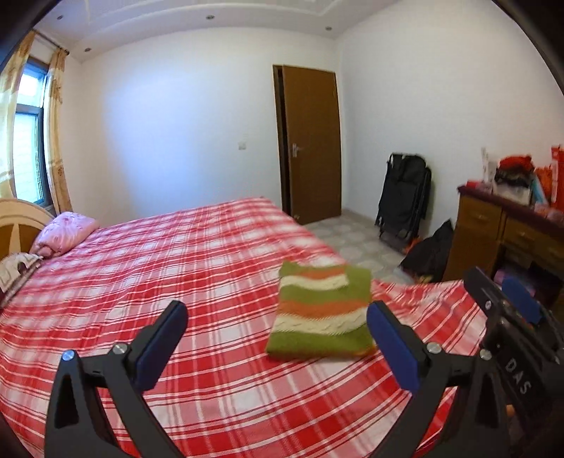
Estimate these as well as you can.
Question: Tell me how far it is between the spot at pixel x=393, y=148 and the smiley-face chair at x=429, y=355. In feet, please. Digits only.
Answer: smiley-face chair not found

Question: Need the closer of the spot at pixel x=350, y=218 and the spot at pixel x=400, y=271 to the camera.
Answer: spot at pixel x=400, y=271

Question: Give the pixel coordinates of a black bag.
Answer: x=430, y=254

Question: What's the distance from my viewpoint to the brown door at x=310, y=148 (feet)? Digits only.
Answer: 8.0

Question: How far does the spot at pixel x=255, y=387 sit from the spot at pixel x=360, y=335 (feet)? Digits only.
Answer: 0.7

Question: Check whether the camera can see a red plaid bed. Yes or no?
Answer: yes

